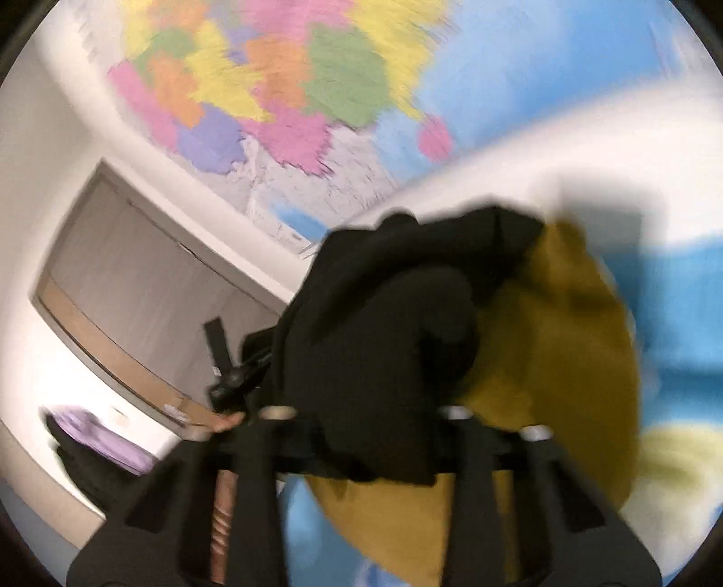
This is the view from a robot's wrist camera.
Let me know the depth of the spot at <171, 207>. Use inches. 42.7 inches
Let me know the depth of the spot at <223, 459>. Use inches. 2.7 inches
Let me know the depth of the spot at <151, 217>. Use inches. 41.1 inches
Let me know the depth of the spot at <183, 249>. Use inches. 44.9 inches
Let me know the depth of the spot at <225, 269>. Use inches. 48.4 inches
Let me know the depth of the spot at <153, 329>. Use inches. 42.1 inches
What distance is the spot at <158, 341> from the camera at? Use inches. 42.5 inches
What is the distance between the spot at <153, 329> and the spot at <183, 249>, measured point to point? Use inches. 16.8 inches
